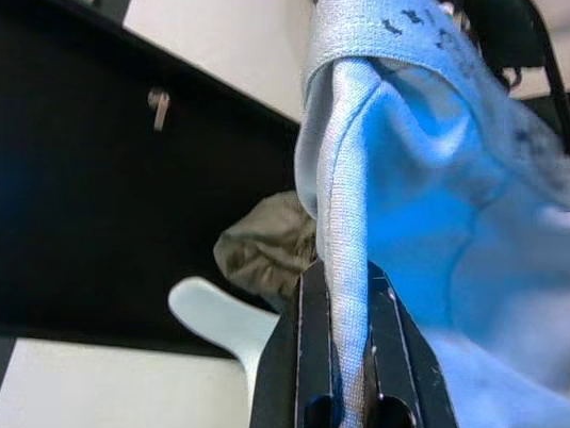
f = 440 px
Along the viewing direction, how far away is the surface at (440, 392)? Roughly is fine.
3 inches
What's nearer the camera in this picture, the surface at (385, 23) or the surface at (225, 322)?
the surface at (385, 23)
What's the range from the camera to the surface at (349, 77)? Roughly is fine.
4 inches
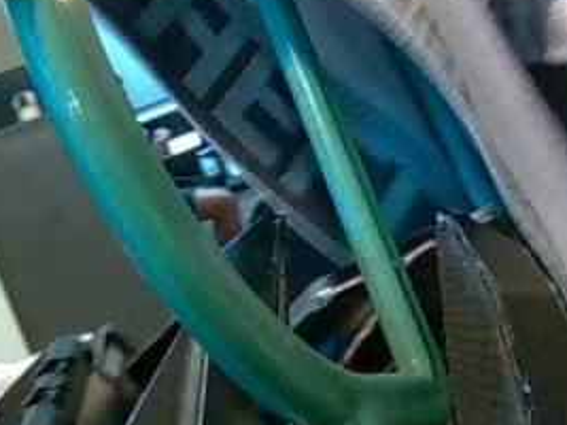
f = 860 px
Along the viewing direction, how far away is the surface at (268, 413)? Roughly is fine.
3 inches
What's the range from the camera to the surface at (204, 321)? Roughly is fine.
3 inches
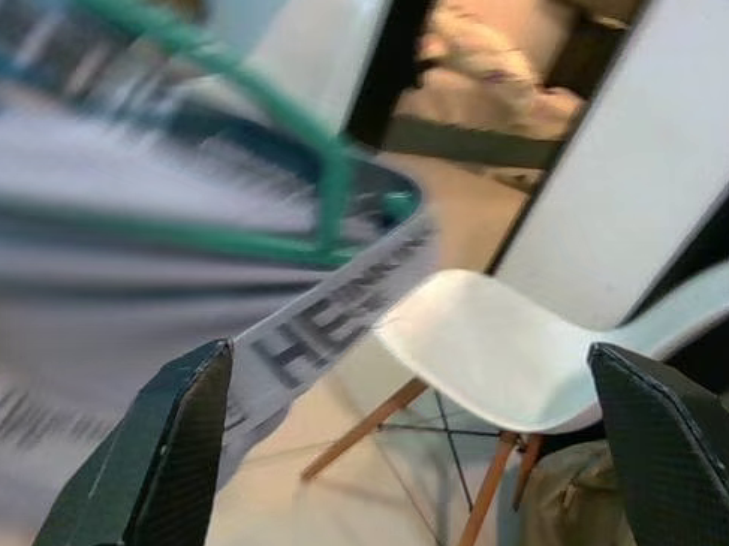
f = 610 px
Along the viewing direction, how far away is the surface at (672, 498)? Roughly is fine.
3 inches
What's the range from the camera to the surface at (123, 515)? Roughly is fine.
3 inches
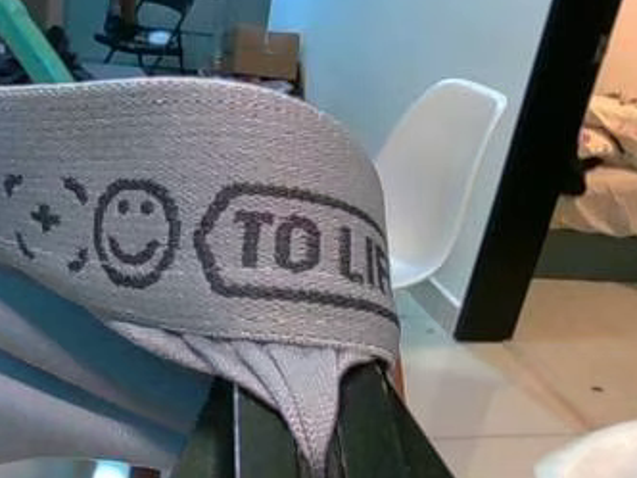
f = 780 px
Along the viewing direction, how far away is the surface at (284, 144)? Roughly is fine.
4 inches
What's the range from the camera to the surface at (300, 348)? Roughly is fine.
3 inches
